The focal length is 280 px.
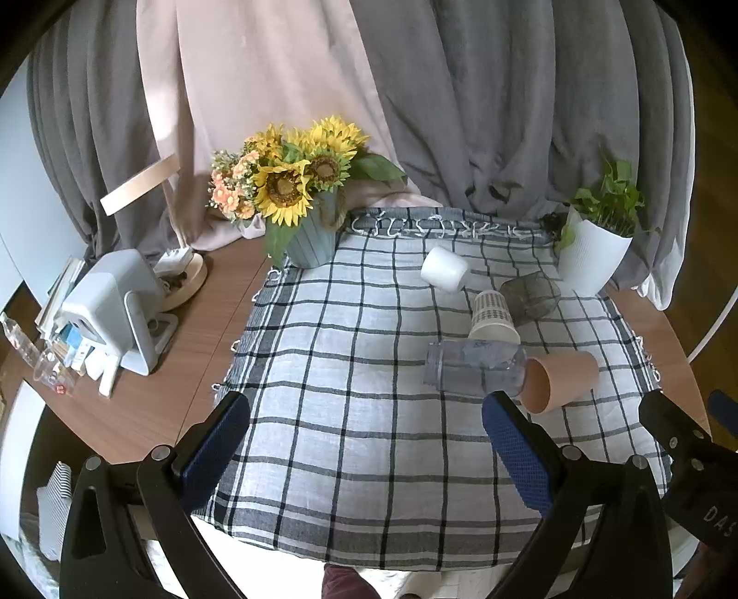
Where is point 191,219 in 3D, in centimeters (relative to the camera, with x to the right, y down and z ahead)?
(-45.6, -24.4, 61.1)

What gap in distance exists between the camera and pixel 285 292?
0.498 m

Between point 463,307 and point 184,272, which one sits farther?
point 184,272

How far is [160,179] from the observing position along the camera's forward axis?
356 millimetres

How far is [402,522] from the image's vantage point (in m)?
0.237

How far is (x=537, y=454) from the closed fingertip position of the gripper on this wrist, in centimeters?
8.4

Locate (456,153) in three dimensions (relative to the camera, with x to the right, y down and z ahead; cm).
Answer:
(17.2, -30.3, 45.8)

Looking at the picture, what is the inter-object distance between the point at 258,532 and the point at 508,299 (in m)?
0.455

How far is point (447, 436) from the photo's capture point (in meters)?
0.302

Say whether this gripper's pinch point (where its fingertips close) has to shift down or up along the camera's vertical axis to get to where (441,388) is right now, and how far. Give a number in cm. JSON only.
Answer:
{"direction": "down", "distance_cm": 5.3}

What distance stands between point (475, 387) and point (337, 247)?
1.323ft

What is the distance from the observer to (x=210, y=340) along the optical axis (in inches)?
17.26

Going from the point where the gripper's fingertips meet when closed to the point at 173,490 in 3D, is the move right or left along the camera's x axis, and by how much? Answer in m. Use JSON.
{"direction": "left", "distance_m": 0.050}

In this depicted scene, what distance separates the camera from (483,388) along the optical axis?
0.301 metres

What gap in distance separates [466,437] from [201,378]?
0.390 meters

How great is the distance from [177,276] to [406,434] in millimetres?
547

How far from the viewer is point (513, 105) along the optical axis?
0.363 metres

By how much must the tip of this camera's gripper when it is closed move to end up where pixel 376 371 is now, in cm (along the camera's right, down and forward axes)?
(1.4, 4.3, 24.2)

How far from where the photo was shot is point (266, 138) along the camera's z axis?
36.1 cm

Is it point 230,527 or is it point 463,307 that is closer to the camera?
point 230,527

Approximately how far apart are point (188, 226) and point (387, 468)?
2.343 ft

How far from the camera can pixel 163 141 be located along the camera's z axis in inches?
16.82

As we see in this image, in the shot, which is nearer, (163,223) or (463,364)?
(463,364)

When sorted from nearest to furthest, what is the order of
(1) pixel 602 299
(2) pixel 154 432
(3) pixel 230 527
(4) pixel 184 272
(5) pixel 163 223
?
1. (3) pixel 230 527
2. (2) pixel 154 432
3. (1) pixel 602 299
4. (4) pixel 184 272
5. (5) pixel 163 223

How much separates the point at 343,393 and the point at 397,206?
428mm

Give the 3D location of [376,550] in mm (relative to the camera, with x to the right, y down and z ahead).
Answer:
(10, 245, 216)

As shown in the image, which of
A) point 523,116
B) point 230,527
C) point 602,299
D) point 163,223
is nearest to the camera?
point 230,527
